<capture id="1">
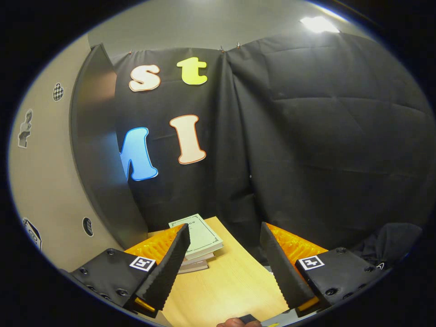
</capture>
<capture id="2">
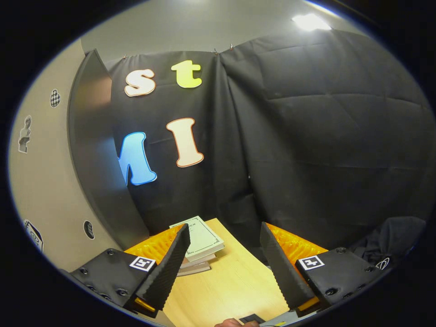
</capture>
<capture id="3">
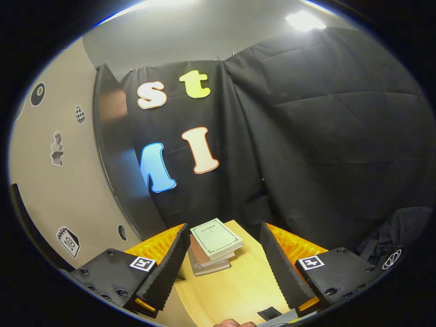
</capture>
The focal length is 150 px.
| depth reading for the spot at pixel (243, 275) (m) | 0.20 |
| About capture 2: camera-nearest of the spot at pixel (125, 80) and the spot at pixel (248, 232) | spot at pixel (125, 80) |
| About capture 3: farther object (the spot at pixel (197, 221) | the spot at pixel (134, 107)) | spot at pixel (197, 221) |
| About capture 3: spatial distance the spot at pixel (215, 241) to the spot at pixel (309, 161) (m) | 0.29 |
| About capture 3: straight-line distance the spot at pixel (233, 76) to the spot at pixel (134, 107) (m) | 0.33 |
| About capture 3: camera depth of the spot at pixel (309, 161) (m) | 0.29 |
